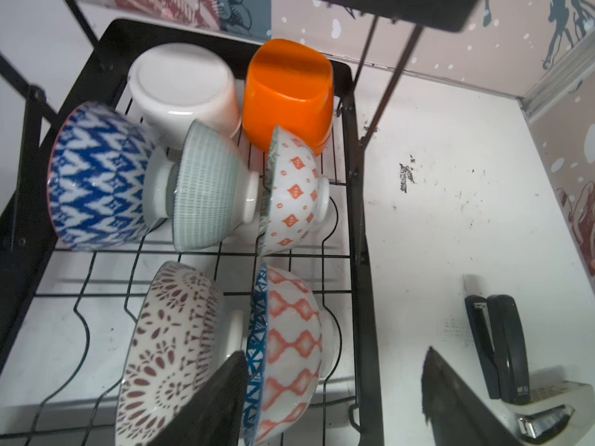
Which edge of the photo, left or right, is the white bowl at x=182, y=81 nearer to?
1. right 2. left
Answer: 2.
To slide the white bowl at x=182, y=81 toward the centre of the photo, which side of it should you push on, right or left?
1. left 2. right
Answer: 1.
